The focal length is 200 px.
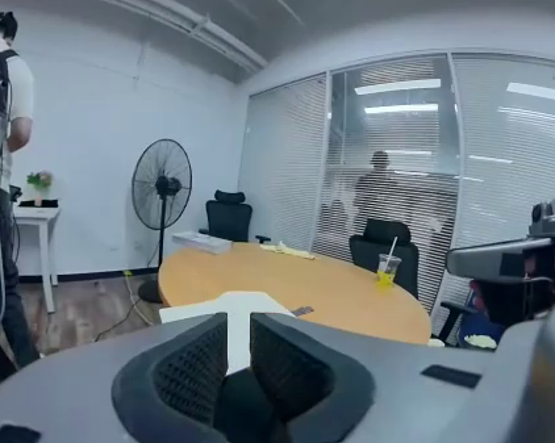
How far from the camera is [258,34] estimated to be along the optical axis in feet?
7.139

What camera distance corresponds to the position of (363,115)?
1.560 meters

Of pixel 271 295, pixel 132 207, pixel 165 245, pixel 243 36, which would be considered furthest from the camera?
pixel 243 36

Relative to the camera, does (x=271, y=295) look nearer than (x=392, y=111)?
Yes

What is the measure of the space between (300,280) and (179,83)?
240.0 centimetres

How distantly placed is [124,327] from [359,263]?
1639mm

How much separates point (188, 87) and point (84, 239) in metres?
2.033

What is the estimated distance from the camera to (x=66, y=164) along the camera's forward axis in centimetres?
109.0

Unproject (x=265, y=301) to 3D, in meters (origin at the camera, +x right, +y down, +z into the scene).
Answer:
(-0.028, 0.206, 0.491)

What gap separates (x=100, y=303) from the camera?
115.5 centimetres

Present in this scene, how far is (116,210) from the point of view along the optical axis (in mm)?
1527

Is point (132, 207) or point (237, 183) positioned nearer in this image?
point (132, 207)

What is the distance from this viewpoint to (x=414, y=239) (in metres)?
1.360

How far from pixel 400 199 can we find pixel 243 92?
226.1 centimetres

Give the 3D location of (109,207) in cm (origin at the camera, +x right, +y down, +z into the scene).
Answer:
(-158.4, -13.4, 147.3)

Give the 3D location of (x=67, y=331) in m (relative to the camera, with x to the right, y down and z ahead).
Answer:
(-1.298, 0.748, 0.742)

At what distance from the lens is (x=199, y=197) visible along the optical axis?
2208 mm

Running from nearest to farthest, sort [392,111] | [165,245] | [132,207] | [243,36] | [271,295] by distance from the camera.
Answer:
[271,295] → [392,111] → [132,207] → [165,245] → [243,36]

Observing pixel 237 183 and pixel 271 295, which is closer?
pixel 271 295

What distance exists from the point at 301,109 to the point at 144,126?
5.347ft

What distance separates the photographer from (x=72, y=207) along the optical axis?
119.8 centimetres

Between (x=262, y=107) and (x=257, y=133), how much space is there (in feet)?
1.116

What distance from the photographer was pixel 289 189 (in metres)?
1.972
